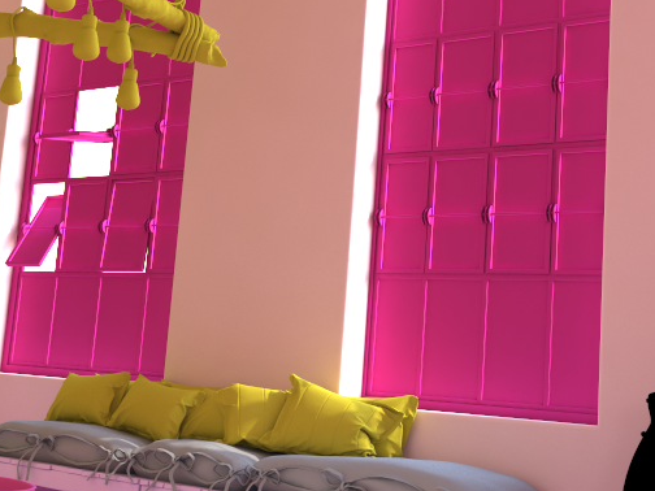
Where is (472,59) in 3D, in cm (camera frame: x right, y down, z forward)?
(69, -90, 558)

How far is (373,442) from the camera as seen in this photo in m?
5.01

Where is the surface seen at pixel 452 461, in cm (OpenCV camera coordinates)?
(54, 93, 509)

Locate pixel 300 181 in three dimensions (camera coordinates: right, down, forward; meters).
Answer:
(-0.13, -0.32, 5.76)

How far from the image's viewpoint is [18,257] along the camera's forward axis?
695cm

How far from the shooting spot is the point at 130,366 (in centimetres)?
647

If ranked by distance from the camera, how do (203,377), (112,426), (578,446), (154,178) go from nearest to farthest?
1. (578,446)
2. (112,426)
3. (203,377)
4. (154,178)

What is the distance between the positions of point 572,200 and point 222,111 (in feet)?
6.37

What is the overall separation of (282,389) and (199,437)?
1.60 ft

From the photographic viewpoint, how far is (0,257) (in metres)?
7.03

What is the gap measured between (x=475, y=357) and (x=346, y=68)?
155 centimetres

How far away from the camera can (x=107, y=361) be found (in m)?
6.58

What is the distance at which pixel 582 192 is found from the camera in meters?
5.18

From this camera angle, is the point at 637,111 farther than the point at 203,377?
No

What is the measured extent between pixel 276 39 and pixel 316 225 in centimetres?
105

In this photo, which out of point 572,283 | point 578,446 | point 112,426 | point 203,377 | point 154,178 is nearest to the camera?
point 578,446

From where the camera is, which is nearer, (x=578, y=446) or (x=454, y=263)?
(x=578, y=446)

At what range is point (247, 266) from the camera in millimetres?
5852

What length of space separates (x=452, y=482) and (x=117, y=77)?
12.0 ft

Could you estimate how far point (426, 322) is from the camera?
5.50 m

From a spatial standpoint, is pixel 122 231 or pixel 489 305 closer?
pixel 489 305

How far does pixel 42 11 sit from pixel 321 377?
11.0 ft

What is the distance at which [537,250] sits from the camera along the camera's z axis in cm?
525
